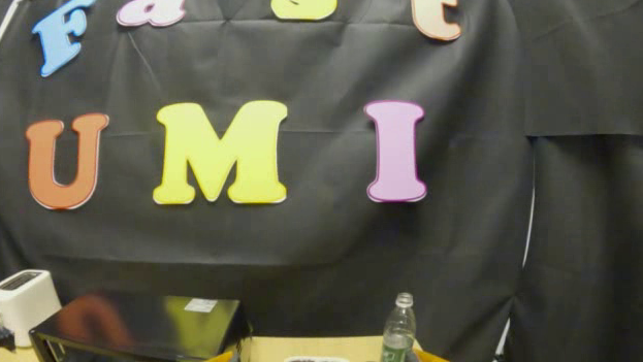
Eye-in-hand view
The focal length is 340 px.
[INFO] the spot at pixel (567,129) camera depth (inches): 28
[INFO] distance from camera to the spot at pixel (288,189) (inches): 33
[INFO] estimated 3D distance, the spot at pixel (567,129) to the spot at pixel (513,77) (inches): 11
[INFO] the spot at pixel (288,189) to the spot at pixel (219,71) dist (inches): 17
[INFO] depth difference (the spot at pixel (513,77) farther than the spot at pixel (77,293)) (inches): 7
